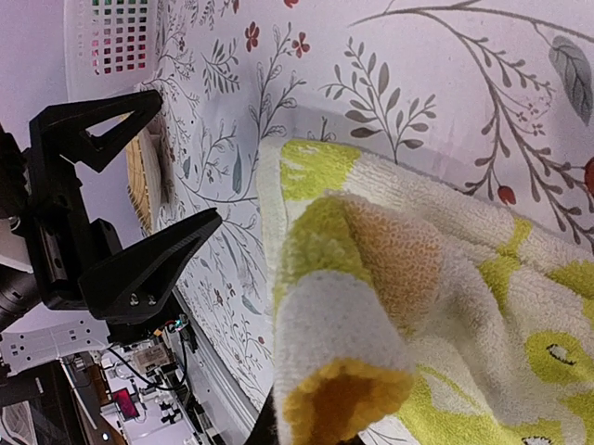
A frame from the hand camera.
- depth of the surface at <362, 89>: 112 mm
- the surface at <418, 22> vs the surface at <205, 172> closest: The surface at <418, 22>
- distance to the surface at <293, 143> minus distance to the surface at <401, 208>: 29 mm
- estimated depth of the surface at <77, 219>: 157 mm
